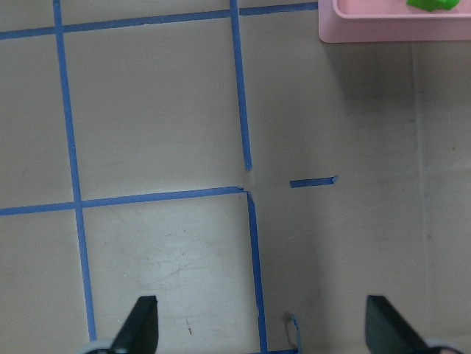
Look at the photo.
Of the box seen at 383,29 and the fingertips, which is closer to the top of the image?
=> The box seen at 383,29.
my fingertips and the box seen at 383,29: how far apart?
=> 38.5 cm.
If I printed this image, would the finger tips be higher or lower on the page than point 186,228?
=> Lower.
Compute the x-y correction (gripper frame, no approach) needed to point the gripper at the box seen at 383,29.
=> Right: 16.3 cm, up: 20.7 cm.
